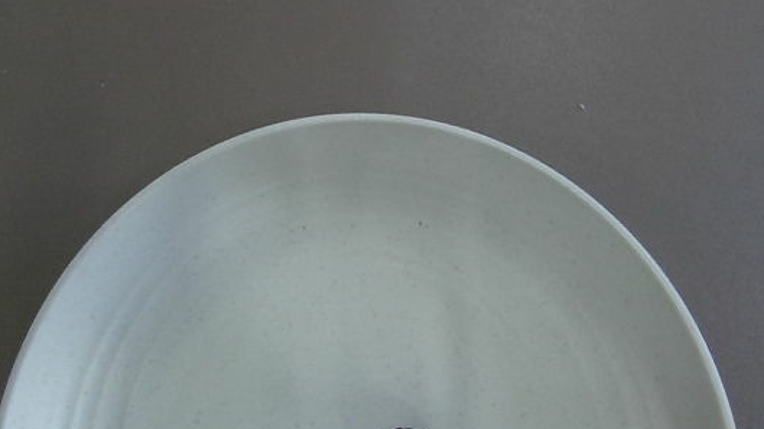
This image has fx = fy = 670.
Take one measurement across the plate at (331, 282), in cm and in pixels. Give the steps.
Actual span ~ 18.5 cm
Opposite edges: (41, 310), (686, 310)
Span in pixels = 686 - 41 = 645 px
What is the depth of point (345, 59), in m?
0.26
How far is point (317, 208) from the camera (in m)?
0.22
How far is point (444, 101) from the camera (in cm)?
24.9
